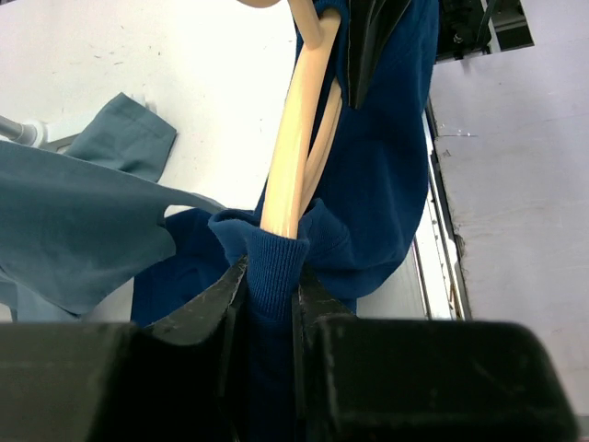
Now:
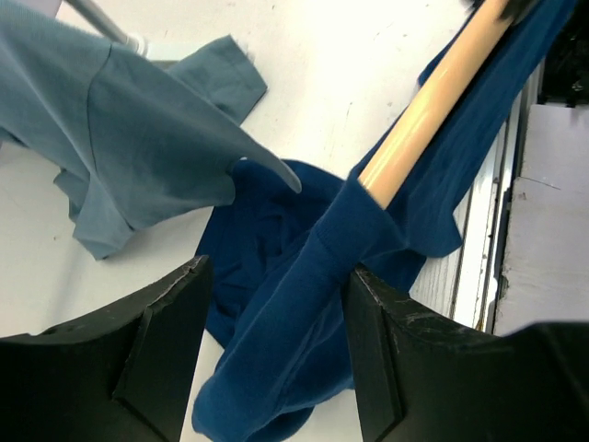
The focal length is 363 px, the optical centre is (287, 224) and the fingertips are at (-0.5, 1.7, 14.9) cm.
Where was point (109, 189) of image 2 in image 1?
[28, 284]
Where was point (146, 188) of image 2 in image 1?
[71, 269]
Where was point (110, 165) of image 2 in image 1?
[17, 259]
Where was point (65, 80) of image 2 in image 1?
out of view
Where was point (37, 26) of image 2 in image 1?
out of view
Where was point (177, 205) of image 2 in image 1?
[115, 275]
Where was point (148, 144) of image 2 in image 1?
[53, 224]
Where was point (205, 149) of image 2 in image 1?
[124, 210]
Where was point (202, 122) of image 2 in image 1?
[99, 185]
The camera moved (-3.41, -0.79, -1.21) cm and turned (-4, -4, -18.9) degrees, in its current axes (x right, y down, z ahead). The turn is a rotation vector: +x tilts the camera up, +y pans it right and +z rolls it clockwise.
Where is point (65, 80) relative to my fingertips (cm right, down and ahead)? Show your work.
Match in image 1: out of view, so can't triangulate
Estimated depth: about 21.3 cm
Right of the camera: about -13.2 cm
Down from the camera: about -8.6 cm
From the fingertips = (right, down, depth) - fingertips = (-13.2, -8.6, 21.3) - (-0.5, 1.7, 14.9) = (-12.7, -10.3, 6.4) cm
If I closed now, would that point be between the fingertips? no
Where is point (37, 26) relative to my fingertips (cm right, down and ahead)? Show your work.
Match in image 1: out of view, so can't triangulate
Estimated depth: about 18.2 cm
Right of the camera: about -12.7 cm
Down from the camera: about -10.1 cm
From the fingertips = (right, down, depth) - fingertips = (-12.7, -10.1, 18.2) - (-0.5, 1.7, 14.9) = (-12.2, -11.8, 3.3) cm
If I closed now, would that point be between the fingertips? no
